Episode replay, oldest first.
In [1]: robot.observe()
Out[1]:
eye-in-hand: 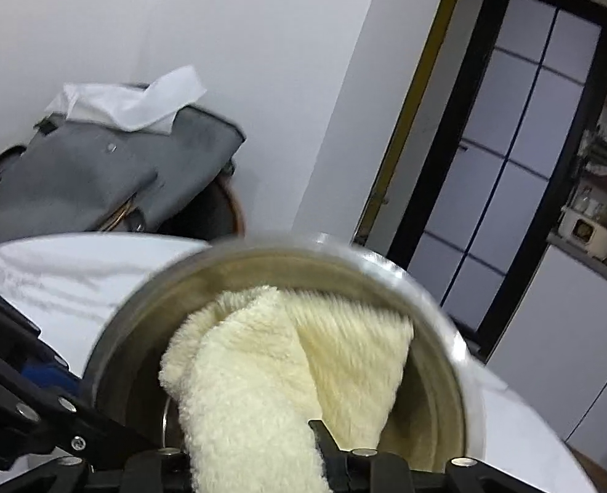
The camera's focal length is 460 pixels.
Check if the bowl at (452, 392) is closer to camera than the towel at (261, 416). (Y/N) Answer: N
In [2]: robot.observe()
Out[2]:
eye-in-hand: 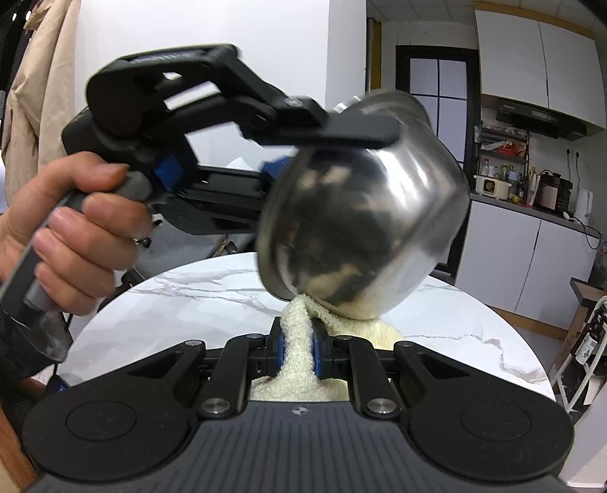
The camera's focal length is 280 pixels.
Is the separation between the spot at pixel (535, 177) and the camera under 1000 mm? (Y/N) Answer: N
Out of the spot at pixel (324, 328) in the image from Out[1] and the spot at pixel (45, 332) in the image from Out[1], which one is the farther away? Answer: the spot at pixel (45, 332) in the image from Out[1]
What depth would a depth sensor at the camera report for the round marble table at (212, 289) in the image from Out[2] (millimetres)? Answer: roughly 395 mm
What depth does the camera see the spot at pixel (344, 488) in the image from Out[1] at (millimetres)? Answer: roughly 87 mm
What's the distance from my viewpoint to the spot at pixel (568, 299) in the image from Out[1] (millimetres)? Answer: roughly 1509 mm
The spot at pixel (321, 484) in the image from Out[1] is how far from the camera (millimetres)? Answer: roughly 86 mm
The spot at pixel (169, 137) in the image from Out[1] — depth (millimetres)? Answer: roughly 643 mm
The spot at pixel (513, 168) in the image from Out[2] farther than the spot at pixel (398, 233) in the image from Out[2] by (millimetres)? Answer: roughly 1426 mm
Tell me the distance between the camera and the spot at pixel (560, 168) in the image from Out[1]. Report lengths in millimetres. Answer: roughly 1943 mm
